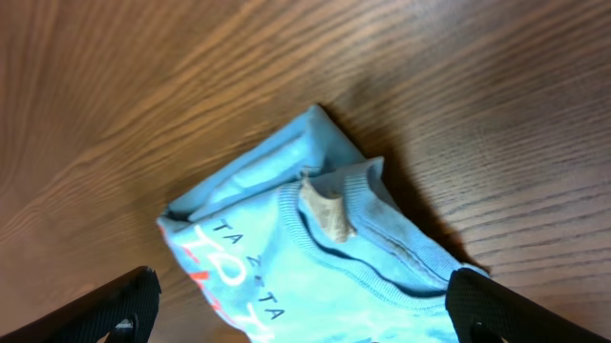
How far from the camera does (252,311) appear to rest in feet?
0.829

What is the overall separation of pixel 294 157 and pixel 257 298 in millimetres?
129

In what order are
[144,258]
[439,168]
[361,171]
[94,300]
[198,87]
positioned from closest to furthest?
1. [94,300]
2. [361,171]
3. [439,168]
4. [198,87]
5. [144,258]

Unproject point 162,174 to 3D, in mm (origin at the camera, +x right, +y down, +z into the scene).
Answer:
(-134, 4, 296)

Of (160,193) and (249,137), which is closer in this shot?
(249,137)

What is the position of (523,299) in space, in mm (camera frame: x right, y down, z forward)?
(51, 30, 70)

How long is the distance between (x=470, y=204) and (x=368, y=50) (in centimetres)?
10.8

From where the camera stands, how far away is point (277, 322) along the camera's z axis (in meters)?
0.249

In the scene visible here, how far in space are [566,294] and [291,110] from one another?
20.3 cm

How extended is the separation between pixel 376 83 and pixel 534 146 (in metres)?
0.086

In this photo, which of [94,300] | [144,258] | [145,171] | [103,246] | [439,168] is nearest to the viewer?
[94,300]

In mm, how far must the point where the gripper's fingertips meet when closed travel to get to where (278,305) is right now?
165

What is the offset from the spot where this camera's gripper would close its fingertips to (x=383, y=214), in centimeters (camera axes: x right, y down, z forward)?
(4.4, -1.1, 7.2)

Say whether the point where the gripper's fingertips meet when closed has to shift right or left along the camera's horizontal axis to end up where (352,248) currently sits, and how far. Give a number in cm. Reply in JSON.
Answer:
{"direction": "right", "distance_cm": 3.2}

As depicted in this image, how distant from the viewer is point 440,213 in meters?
0.195

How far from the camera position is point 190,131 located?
25.3 cm

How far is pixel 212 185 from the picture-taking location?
0.843ft

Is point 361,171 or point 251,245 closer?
point 361,171

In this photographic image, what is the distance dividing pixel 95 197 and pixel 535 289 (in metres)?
0.440

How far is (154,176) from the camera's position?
30.3cm

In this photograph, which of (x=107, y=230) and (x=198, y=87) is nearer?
(x=198, y=87)

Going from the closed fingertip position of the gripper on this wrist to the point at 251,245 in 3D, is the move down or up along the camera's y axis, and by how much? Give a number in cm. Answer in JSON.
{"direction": "down", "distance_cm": 2.3}

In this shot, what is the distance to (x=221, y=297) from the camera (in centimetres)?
27.5

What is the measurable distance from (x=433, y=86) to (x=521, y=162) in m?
0.061

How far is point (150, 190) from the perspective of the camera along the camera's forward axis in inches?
12.48

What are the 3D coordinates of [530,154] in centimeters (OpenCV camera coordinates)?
(11.7, -0.8, 15.8)

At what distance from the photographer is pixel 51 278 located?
24.08 inches
